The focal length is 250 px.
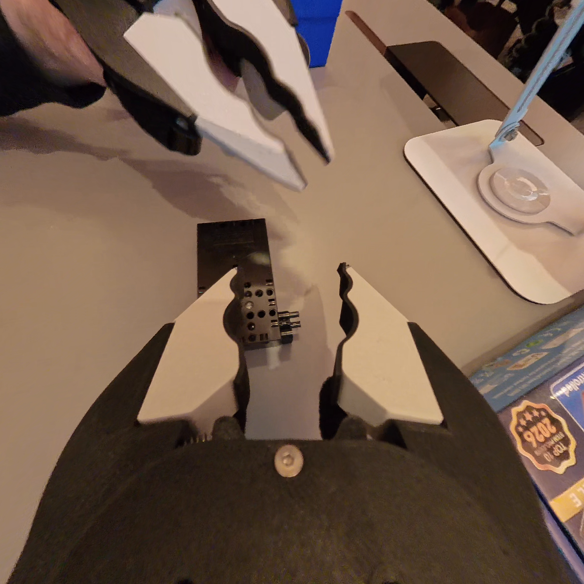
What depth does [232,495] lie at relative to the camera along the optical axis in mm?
45

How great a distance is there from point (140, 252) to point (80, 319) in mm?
68

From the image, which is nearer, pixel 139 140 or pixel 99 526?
pixel 99 526

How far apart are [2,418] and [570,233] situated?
0.504 m

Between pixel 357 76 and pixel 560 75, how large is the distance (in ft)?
6.043

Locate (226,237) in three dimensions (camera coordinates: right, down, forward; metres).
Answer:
(-0.053, -0.045, 0.199)

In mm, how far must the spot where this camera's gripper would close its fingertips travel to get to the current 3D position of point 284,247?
79

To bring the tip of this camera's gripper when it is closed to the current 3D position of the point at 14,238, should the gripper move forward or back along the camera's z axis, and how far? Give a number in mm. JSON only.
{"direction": "forward", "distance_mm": 59}

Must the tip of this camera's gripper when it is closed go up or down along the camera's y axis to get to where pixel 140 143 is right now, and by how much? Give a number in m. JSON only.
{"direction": "up", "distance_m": 0.146}

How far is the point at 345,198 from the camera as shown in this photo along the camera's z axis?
255mm

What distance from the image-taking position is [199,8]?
0.400 ft

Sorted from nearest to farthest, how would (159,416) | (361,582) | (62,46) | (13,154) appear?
(361,582) → (159,416) → (62,46) → (13,154)

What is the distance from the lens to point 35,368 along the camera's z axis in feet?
0.569

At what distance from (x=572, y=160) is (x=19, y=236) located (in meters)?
0.601

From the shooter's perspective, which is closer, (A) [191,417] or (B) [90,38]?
(A) [191,417]

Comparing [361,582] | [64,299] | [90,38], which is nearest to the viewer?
[361,582]

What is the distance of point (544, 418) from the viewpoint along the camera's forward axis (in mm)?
126

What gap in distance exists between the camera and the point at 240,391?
7.3cm

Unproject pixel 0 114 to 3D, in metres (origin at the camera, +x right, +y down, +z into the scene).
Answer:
(-0.229, -0.139, 0.192)

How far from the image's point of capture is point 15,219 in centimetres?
21.9

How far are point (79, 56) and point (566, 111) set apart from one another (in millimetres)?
2156

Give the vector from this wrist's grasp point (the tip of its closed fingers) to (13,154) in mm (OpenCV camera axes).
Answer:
(-282, -125, 96)

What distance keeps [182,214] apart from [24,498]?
0.223 metres

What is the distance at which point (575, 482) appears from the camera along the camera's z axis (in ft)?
0.378

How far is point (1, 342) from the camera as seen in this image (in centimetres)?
17.9

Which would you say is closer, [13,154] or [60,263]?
[60,263]

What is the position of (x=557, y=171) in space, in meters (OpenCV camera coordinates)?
(0.310, -0.141, 0.286)
